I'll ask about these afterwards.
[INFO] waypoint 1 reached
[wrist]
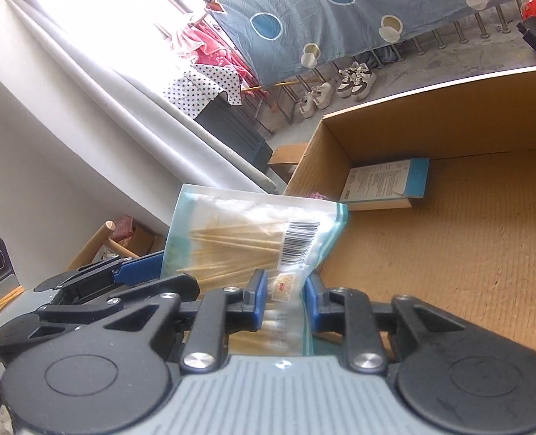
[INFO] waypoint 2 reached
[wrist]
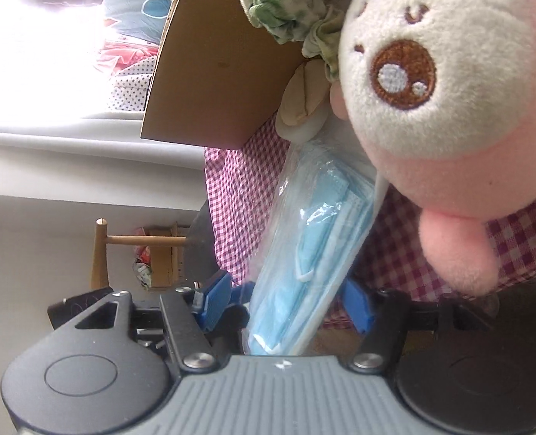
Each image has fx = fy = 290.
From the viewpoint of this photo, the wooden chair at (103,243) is 75.3 cm away.
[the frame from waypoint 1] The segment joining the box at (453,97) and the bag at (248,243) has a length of 28.2 cm.
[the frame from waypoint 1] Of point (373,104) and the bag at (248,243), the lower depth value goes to the bag at (248,243).
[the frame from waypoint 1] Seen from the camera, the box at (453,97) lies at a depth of 25.5 cm.
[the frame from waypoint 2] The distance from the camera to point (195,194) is 132.1 cm.
